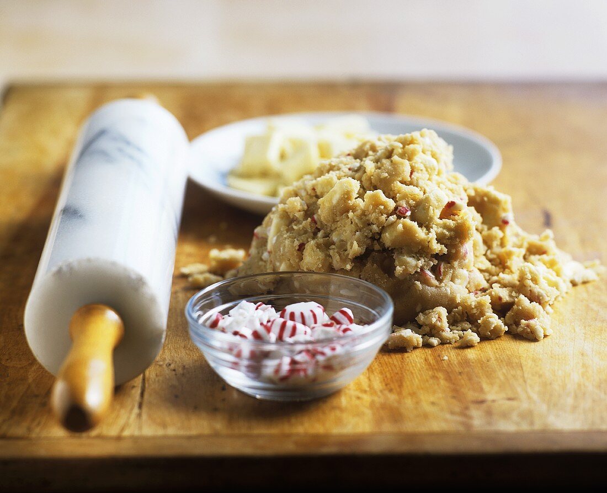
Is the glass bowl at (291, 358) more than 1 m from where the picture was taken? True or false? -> False.
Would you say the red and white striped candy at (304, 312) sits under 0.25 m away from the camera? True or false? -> False.
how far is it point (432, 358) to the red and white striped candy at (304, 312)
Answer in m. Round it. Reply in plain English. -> roughly 0.08 m
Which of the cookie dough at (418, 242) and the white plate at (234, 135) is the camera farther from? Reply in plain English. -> The white plate is more distant.
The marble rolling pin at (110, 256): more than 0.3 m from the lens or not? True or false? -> True.
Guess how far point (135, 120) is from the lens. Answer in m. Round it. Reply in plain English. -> Depth: 0.77 m.
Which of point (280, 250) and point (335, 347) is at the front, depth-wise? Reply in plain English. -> Point (335, 347), by the look of it.
